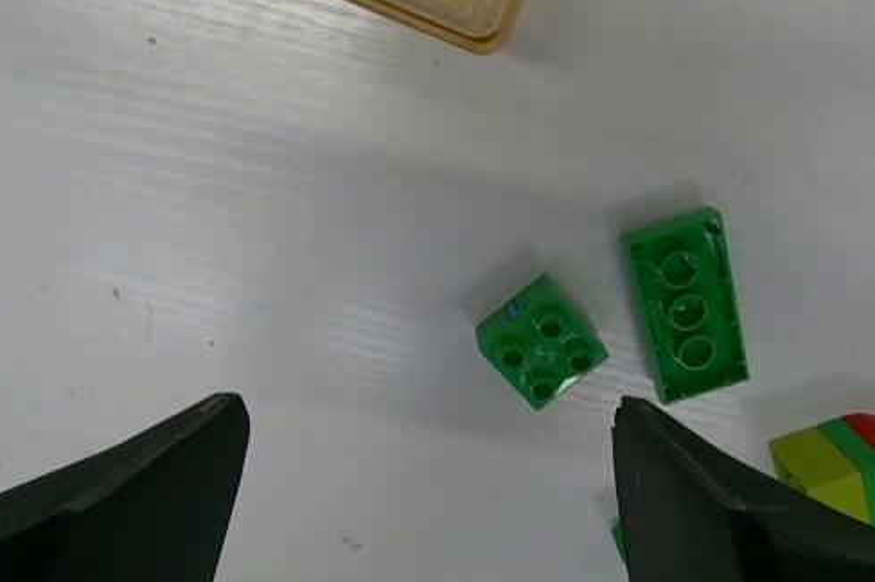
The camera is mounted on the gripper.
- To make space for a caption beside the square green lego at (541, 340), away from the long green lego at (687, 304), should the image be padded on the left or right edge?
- Left.
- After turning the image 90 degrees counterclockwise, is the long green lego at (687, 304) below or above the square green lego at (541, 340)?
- Above.
